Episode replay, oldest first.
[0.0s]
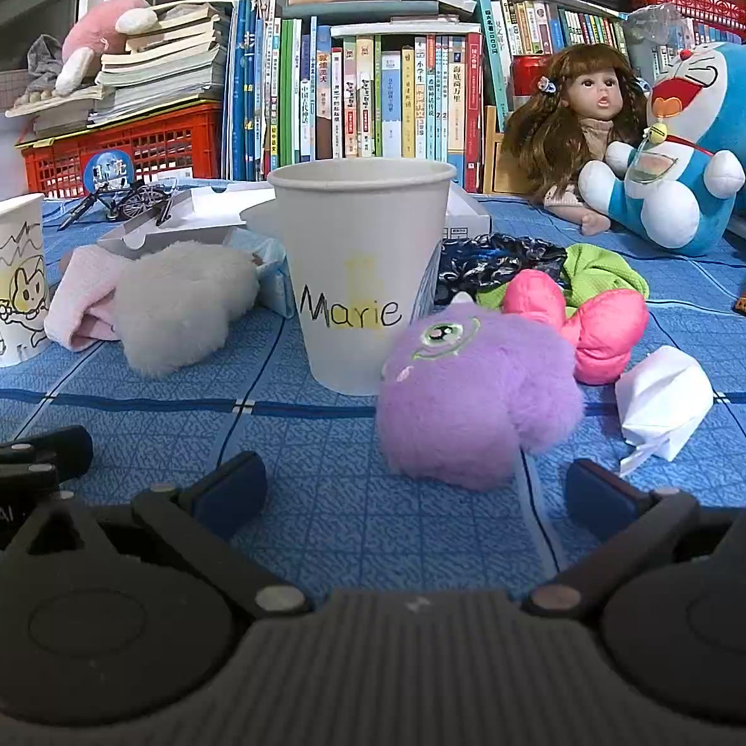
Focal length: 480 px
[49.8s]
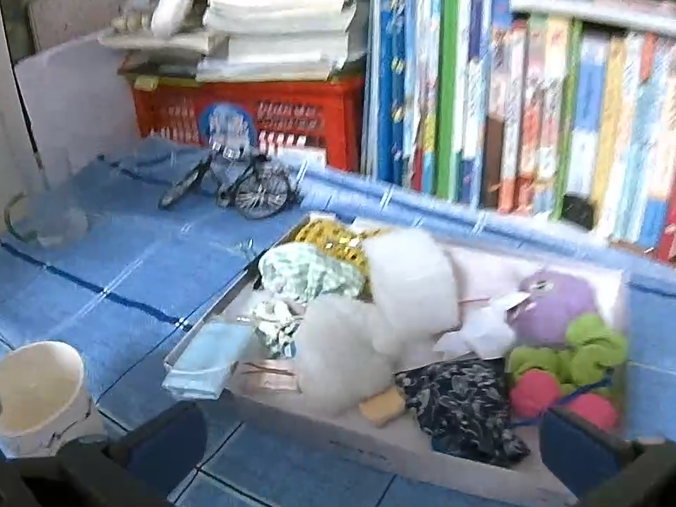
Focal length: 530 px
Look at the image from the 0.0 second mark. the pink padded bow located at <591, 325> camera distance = 18.6 centimeters
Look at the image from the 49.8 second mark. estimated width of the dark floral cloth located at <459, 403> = 5.5 centimeters
